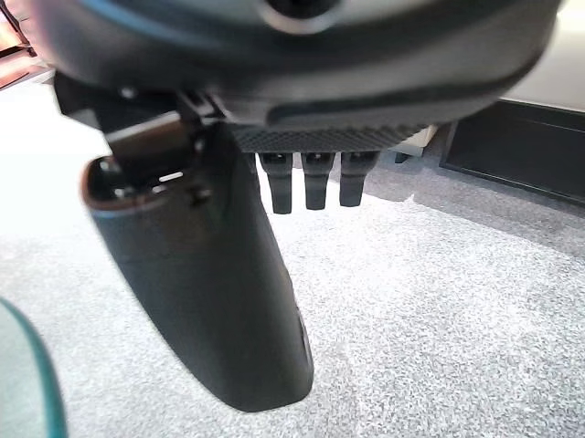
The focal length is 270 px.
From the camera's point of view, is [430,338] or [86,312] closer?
[430,338]

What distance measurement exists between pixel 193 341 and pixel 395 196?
68.6cm

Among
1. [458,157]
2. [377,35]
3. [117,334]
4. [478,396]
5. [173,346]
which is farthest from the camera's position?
[458,157]

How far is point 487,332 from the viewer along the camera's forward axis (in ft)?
1.429

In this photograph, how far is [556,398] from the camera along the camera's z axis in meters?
0.361

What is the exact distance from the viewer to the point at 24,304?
0.601 m

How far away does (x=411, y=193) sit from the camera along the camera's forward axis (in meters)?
0.685

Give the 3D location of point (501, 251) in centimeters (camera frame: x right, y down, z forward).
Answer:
(41.7, 4.8, 54.0)

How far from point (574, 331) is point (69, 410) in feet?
2.651

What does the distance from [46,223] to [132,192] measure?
1.007 metres

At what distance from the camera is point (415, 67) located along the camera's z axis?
0.046 metres

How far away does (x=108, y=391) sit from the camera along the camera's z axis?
45.2 centimetres

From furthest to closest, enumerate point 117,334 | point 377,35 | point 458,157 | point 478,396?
point 458,157 > point 117,334 > point 478,396 > point 377,35

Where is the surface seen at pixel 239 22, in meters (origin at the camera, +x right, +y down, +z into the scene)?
(-0.008, -0.031, 0.041)

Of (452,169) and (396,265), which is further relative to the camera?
(452,169)

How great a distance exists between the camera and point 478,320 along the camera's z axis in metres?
0.450

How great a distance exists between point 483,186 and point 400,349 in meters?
0.484

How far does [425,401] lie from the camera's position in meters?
0.387

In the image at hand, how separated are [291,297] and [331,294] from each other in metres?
0.452

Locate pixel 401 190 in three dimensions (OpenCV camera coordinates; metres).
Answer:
(0.283, -0.095, 0.698)

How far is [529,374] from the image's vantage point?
15.21 inches

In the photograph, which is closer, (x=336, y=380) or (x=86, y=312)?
(x=336, y=380)

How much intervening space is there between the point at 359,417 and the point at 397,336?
0.135 metres
